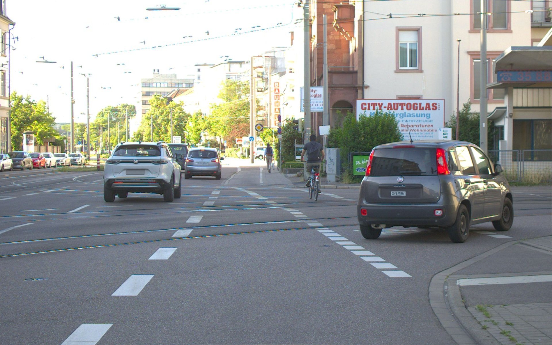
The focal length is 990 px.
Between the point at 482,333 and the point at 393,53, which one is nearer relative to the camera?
the point at 482,333

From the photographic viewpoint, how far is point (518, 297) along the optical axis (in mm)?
9440

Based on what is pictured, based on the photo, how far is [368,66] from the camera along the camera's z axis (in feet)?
182

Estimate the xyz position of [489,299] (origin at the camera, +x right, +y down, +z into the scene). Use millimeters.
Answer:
(2039, 1232, 9338)

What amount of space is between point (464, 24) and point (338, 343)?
49.4 metres

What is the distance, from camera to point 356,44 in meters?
60.8

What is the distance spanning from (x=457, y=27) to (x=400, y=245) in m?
42.6

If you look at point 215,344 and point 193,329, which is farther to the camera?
point 193,329

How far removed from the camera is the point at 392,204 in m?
14.2

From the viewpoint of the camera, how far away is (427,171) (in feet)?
46.4

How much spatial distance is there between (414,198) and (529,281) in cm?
365

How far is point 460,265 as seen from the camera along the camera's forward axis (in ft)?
39.1

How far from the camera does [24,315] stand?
28.0ft

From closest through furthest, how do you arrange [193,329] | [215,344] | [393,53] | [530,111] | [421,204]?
[215,344] < [193,329] < [421,204] < [530,111] < [393,53]

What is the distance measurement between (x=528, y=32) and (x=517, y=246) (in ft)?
141

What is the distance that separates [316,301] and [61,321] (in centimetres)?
240

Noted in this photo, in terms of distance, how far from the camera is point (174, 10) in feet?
161

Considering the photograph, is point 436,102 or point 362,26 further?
point 362,26

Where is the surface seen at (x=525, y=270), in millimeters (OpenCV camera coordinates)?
(2912, 1165, 11392)

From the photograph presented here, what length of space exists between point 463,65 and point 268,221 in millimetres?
37892

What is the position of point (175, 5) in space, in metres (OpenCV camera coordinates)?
(-4.95, -8.11, 49.25)

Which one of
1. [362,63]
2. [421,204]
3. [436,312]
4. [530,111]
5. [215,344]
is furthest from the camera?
[362,63]

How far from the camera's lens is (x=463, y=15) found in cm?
5487
